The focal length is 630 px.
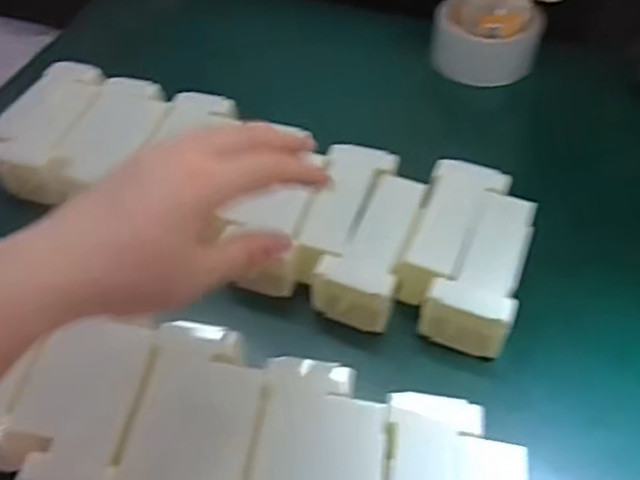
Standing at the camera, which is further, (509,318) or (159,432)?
(509,318)

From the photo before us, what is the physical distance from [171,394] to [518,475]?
0.653 ft

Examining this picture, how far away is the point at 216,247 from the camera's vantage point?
28.9cm

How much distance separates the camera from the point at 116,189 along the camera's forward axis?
10.88 inches

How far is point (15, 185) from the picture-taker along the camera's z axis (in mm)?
519

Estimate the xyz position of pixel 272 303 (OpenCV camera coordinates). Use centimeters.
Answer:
(-3.7, 4.7, 47.1)

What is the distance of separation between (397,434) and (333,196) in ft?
0.603

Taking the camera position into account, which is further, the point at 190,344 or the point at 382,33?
the point at 382,33

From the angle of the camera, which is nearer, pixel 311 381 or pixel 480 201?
pixel 311 381

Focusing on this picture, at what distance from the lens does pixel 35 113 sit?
21.21 inches

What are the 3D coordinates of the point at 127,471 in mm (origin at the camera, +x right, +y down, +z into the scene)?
(-109, 130, 346)

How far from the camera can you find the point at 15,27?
3.102 ft

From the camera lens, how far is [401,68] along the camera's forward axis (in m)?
0.753

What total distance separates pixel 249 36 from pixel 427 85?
232mm

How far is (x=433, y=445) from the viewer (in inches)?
14.12

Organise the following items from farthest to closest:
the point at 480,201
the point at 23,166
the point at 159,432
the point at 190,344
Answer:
the point at 23,166, the point at 480,201, the point at 190,344, the point at 159,432

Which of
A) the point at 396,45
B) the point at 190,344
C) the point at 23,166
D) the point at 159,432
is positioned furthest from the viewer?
the point at 396,45

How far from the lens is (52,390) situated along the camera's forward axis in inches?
15.04

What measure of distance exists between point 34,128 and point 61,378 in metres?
0.250

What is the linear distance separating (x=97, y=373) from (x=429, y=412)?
0.667 feet

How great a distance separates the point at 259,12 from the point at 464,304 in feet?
1.693

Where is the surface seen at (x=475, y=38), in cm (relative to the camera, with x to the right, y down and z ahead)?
(14.7, -19.3, 61.3)

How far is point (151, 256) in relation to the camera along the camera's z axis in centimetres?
26.7
